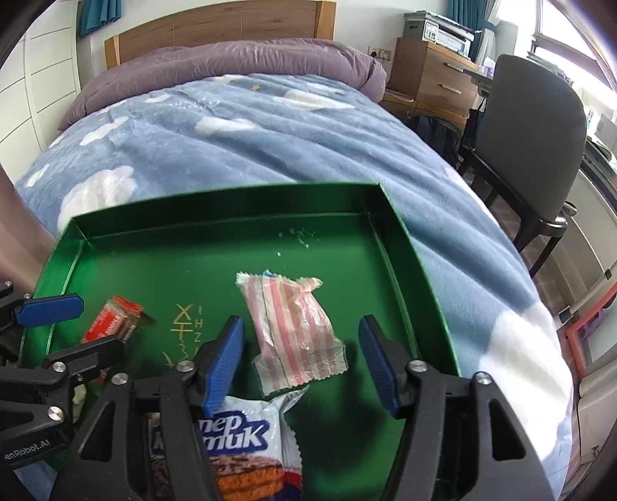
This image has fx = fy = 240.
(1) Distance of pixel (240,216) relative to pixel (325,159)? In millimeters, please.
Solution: 114 mm
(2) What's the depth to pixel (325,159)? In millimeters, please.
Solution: 236 mm
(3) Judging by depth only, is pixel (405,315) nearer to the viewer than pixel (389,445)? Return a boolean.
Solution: False
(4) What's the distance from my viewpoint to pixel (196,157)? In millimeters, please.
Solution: 240 mm
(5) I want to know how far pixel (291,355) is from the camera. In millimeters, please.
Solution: 108 mm
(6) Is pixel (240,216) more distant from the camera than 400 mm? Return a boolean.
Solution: False
